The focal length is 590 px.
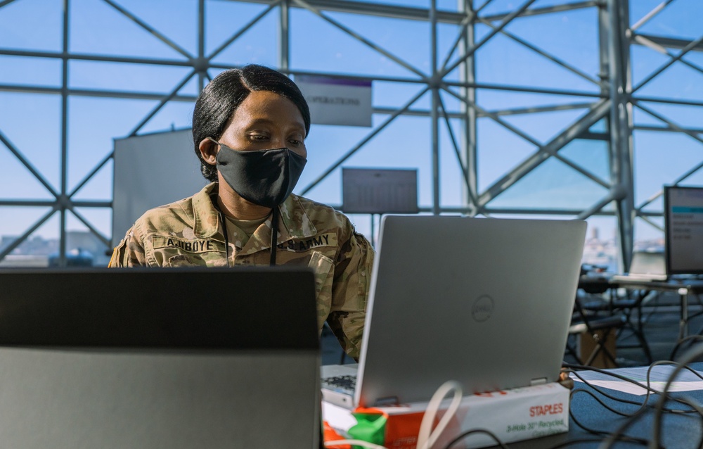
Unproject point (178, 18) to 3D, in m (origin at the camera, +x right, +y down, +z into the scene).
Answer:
(-1.66, -1.97, 5.66)

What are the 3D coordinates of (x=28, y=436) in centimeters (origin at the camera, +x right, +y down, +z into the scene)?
(-30, 20, 55)

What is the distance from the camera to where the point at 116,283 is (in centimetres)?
54

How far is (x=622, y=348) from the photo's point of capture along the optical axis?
4.50 metres

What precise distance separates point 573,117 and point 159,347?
699cm

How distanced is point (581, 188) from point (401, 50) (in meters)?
2.61

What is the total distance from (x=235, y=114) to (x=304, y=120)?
0.53 feet

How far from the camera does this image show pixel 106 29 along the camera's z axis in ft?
18.2

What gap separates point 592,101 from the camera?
6.86 m

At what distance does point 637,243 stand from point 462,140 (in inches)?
94.7

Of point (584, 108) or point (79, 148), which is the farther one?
point (584, 108)

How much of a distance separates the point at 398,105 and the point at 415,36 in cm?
87

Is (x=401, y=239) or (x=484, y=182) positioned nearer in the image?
(x=401, y=239)

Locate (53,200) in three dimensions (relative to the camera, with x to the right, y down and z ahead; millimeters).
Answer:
(-2742, -223, 5441)

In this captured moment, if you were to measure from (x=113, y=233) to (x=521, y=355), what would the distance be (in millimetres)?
3790

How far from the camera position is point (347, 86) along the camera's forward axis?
5785 millimetres

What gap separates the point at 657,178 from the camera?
6949mm

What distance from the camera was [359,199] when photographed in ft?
16.2

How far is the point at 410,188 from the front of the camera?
5117 mm

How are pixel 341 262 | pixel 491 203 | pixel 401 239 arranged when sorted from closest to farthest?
pixel 401 239 < pixel 341 262 < pixel 491 203

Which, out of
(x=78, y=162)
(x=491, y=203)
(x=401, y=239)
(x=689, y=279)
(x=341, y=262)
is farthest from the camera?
(x=491, y=203)

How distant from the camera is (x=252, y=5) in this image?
602cm

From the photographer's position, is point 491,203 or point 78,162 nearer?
point 78,162
